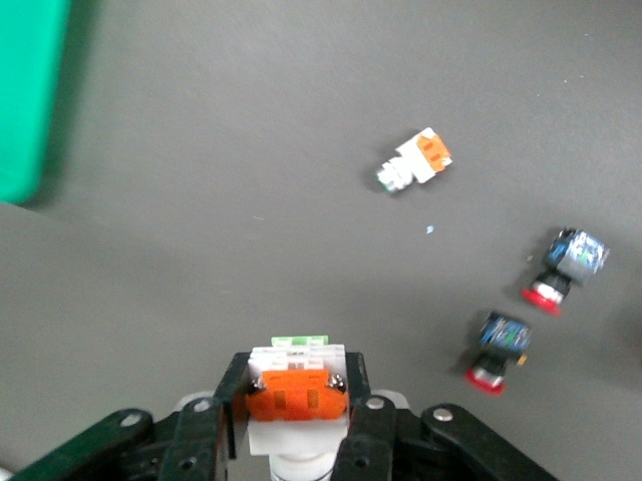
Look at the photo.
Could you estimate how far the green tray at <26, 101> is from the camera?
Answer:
Around 37.1 centimetres.
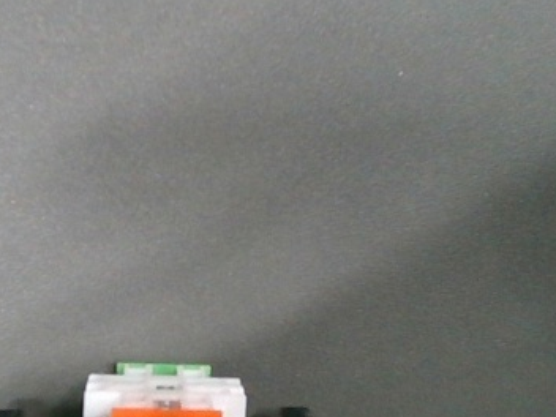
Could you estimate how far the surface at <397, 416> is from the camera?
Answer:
Around 17.0 centimetres.
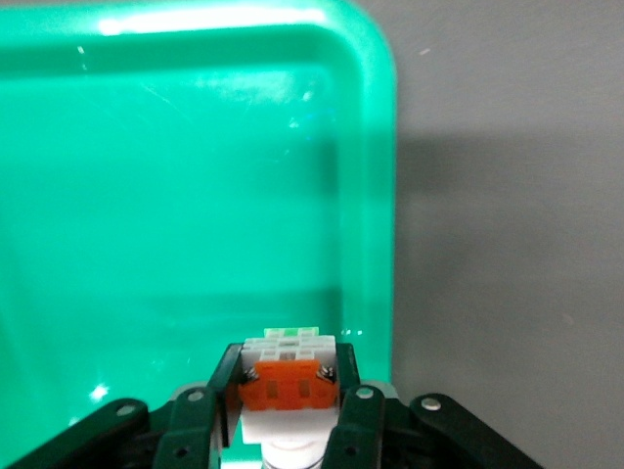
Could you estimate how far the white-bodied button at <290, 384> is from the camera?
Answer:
Around 13.8 centimetres.
